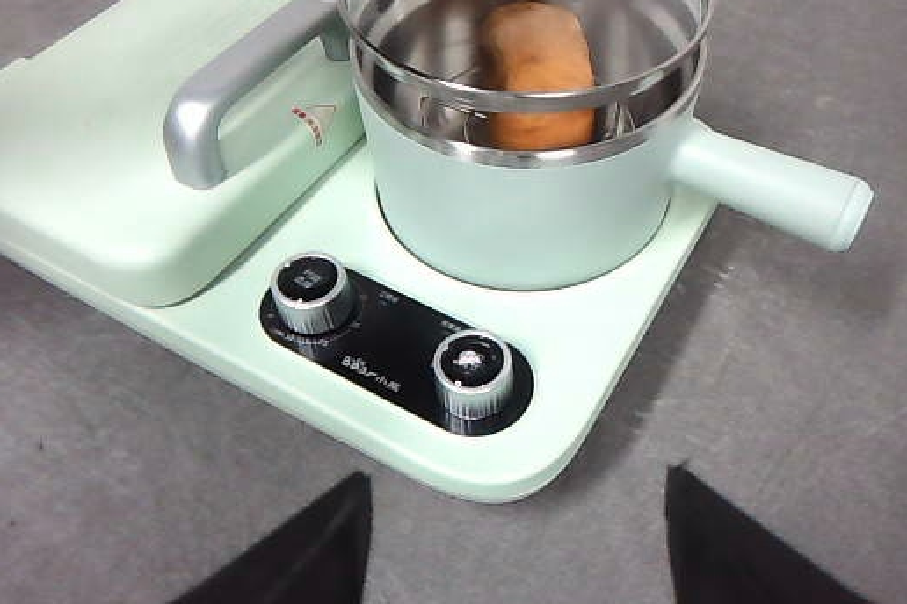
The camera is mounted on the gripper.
Question: How far is the orange-brown potato near 535,69 laterally from where the fingertips are?
Answer: Right 0.008 m.

Question: Up or down in the image to point at the orange-brown potato near 535,69?
Answer: Up.

Question: What's the spacing between the jaw tips and the steamer near 521,186?
Answer: About 0.212 m.

